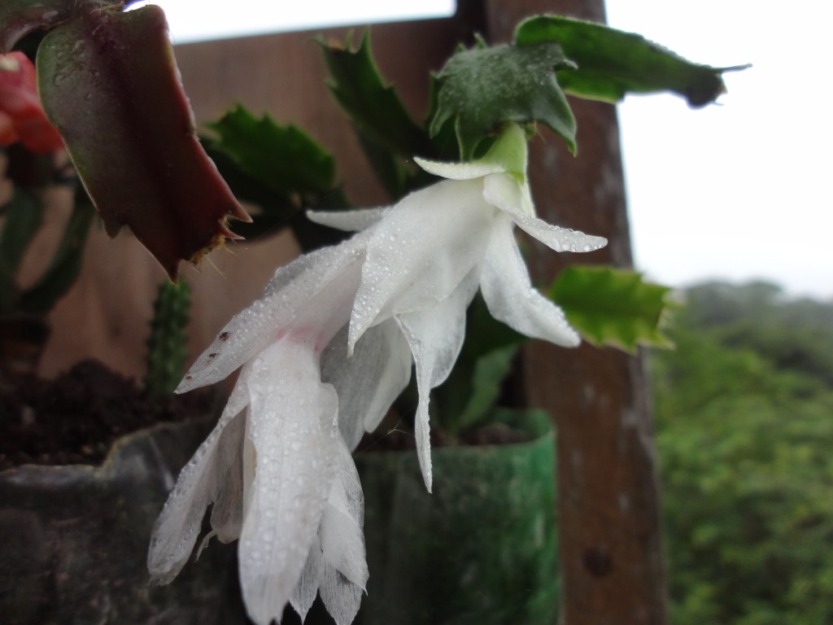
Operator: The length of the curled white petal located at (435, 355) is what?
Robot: 2.9 centimeters
